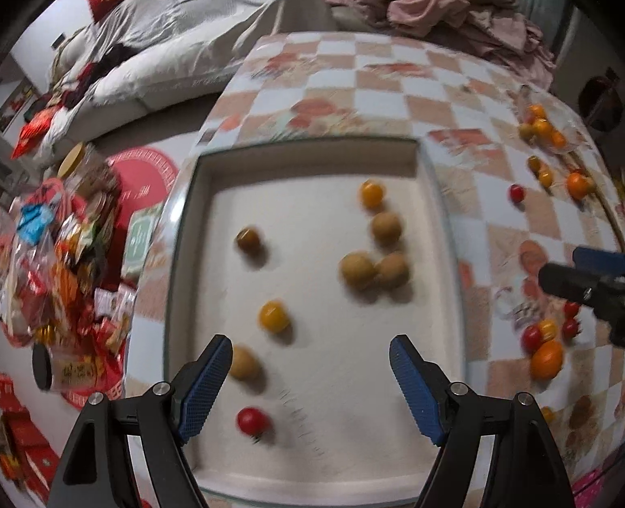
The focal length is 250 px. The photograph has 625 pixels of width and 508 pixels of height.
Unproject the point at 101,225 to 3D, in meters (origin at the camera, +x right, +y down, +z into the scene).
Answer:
(-0.486, -0.076, 0.421)

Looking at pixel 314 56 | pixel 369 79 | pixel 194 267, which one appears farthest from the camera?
pixel 314 56

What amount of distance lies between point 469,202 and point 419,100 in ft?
0.533

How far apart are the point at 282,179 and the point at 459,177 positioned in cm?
17.7

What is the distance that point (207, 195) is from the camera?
22.7 centimetres

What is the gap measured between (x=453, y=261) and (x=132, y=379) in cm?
29.5

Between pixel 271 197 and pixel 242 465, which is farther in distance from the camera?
pixel 271 197

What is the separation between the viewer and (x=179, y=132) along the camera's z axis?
1.082 m

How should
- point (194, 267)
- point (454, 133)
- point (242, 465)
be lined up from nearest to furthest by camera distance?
point (242, 465), point (194, 267), point (454, 133)

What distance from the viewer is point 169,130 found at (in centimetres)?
110.5

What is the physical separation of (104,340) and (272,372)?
1.338 feet

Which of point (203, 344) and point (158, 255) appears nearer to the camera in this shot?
point (203, 344)

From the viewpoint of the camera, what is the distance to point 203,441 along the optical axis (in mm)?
146

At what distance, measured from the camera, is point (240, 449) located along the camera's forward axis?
0.143 metres

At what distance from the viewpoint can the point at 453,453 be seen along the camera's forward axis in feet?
0.133

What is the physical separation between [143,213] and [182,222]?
0.321 m

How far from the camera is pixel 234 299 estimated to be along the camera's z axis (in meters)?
0.187

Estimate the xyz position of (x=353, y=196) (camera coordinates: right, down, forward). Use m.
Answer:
(0.035, -0.050, 0.212)

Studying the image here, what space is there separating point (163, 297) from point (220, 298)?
2.56 inches

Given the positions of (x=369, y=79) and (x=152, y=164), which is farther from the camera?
(x=152, y=164)

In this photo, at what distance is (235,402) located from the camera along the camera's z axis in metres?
0.157

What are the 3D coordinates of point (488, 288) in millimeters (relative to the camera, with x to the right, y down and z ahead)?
(152, 27, 175)

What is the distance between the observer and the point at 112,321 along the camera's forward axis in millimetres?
338
